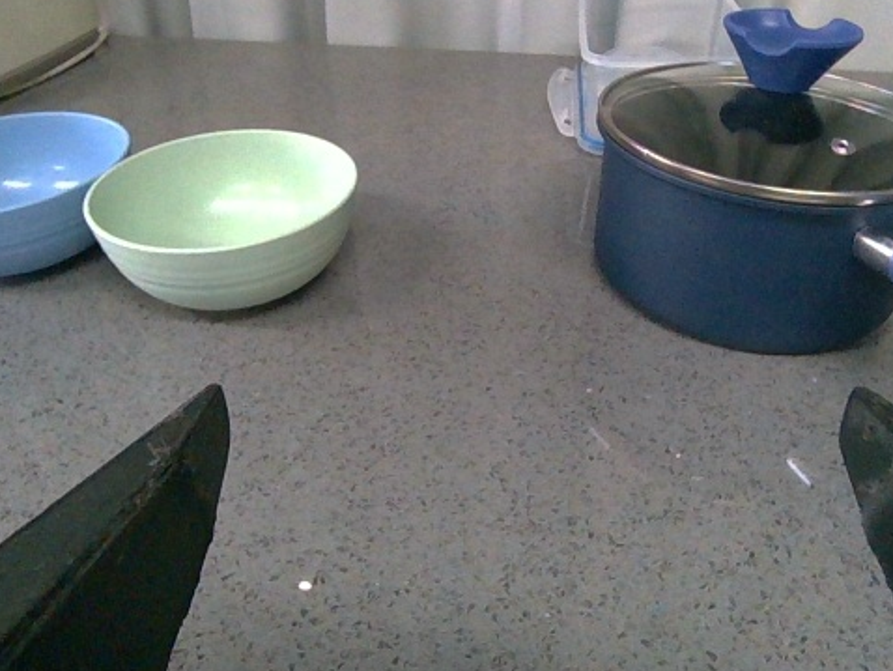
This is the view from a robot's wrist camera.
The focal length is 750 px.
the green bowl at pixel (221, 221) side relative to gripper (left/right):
Left.
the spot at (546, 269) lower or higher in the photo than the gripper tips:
Higher.
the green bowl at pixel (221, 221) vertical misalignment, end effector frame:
14.2 cm down.
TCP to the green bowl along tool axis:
31.0 cm.
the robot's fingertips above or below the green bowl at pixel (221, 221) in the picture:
Below.
